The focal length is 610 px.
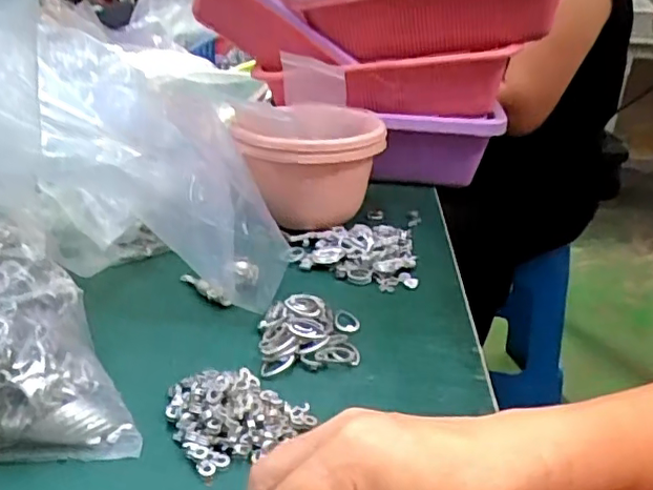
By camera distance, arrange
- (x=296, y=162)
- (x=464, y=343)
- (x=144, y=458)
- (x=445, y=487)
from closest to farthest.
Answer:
(x=445, y=487) < (x=144, y=458) < (x=464, y=343) < (x=296, y=162)

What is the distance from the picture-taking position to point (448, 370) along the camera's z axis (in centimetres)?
41.0

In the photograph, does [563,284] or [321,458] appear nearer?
[321,458]

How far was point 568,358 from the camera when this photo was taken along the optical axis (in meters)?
1.64

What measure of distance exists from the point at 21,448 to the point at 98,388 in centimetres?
4.7

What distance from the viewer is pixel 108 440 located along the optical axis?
1.101ft

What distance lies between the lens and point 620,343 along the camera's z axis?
1727 mm

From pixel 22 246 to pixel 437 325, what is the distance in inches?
11.51

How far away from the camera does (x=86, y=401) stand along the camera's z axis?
338 mm

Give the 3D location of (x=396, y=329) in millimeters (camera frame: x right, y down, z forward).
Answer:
(52, 63, 459)

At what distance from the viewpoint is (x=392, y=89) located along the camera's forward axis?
718 millimetres

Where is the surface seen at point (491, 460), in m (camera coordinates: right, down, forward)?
(0.064, 0.083, 0.238)

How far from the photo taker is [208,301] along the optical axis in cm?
48.1

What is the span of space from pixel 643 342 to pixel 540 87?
1.17 meters

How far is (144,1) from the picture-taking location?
4.696 feet

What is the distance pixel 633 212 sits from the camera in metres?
2.34

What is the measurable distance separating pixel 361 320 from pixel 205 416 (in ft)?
0.52

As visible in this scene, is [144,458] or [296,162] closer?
[144,458]

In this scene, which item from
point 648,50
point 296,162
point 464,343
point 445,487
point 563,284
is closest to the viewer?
point 445,487

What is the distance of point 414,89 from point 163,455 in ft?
1.71

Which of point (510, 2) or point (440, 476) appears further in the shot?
point (510, 2)

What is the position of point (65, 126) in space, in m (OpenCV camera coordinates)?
(-0.202, -0.091, 0.474)

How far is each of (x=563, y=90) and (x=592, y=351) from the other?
3.309 ft
